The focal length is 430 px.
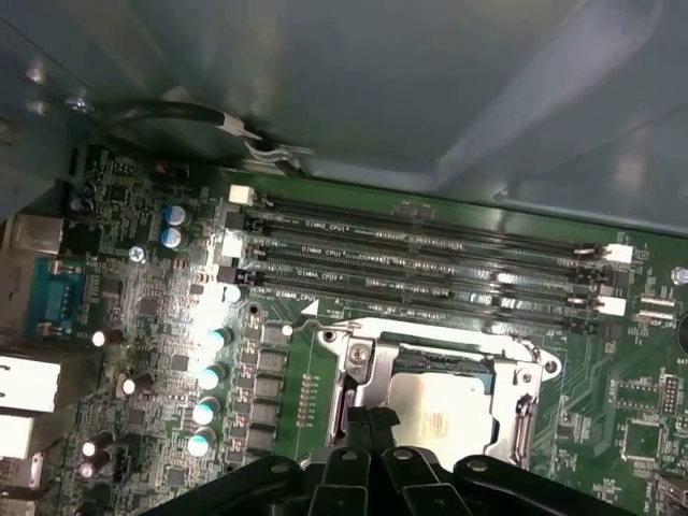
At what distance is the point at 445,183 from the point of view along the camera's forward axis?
161 millimetres

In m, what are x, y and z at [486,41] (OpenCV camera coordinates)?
(0.026, -0.039, 0.075)

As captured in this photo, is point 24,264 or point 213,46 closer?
point 213,46

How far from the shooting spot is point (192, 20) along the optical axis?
8.1 centimetres

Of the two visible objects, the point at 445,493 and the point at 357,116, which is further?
the point at 357,116

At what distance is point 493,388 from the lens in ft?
0.561

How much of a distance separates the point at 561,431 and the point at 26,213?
0.224m

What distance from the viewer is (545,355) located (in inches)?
7.00

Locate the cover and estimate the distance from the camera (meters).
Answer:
(381, 370), 0.170 meters

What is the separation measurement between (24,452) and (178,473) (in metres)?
0.055

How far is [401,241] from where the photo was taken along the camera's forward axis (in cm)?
17.6

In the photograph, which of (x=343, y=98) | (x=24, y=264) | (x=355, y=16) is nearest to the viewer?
(x=355, y=16)

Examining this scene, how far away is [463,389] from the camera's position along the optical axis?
170 millimetres

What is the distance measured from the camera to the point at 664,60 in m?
0.066

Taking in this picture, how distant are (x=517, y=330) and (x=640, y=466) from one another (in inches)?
3.14

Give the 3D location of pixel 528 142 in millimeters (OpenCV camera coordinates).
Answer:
(47, -30, 107)

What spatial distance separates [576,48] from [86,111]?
127 mm

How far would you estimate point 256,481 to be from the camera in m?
0.100
